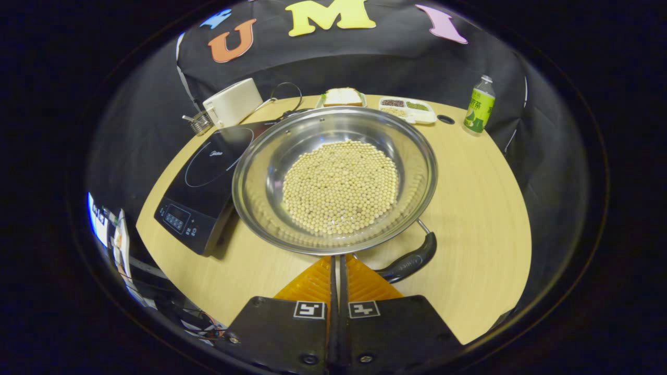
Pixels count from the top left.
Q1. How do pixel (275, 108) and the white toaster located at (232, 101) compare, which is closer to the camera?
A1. Pretty sure it's the white toaster located at (232, 101).

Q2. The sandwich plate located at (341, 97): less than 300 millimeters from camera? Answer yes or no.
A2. No.

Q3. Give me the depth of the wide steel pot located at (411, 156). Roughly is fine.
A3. Around 197 millimeters.

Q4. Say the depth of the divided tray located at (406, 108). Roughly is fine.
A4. Somewhere near 387 millimeters.

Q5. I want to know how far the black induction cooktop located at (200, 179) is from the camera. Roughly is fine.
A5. Around 247 millimeters.

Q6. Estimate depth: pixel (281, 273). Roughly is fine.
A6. 194 millimeters.

